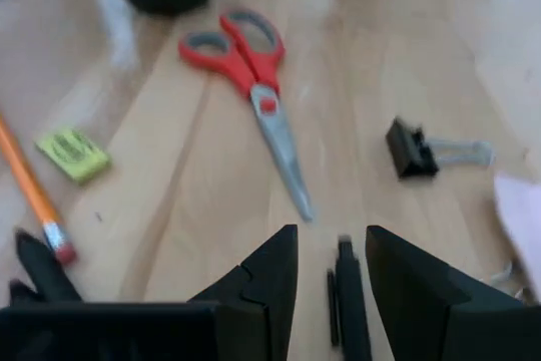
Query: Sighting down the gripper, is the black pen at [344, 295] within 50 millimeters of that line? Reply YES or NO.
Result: YES
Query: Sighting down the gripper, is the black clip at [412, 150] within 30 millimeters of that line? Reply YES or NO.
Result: NO
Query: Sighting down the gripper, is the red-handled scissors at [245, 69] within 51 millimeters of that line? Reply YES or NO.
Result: NO
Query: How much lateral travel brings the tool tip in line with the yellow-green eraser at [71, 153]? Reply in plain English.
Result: Roughly 131 millimeters left.
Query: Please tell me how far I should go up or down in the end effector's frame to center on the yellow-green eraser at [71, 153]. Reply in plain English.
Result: Jog 10 millimeters up.
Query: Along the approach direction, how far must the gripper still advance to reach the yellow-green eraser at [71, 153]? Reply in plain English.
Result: About 67 millimeters, forward only.
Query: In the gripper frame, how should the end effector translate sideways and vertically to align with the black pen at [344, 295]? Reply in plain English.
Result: It's 6 millimeters right and 29 millimeters down.
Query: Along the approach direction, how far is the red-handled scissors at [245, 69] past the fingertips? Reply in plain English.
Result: About 134 millimeters.
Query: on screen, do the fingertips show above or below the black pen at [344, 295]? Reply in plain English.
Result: In the photo, the fingertips are above the black pen at [344, 295].
